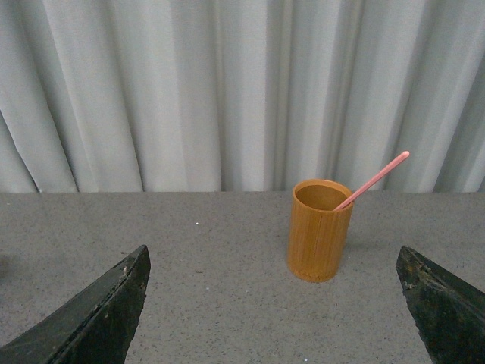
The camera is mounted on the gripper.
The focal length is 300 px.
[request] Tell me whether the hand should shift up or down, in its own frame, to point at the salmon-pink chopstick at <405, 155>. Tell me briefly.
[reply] Go down.
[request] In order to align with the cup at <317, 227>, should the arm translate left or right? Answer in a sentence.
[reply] In this image, the cup at <317, 227> sits on the gripper's right.
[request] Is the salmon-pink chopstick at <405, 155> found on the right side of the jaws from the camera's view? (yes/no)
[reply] yes
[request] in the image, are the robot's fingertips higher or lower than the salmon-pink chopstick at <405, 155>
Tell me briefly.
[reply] The robot's fingertips are lower in the image.
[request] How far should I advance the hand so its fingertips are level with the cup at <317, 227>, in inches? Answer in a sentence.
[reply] The approach-axis offset between the TCP and the cup at <317, 227> is 9.1 in.
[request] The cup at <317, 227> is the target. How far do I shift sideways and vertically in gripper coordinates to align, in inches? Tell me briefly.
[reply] Shift 3.4 in right and 6.7 in down.
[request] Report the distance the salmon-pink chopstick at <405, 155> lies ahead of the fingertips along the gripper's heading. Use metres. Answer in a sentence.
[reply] Counting only the direction the gripper points, the salmon-pink chopstick at <405, 155> is ahead of the jaw tips by 0.223 m.
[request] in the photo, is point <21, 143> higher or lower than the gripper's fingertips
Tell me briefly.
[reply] In the photo, point <21, 143> appears higher than the gripper's fingertips.
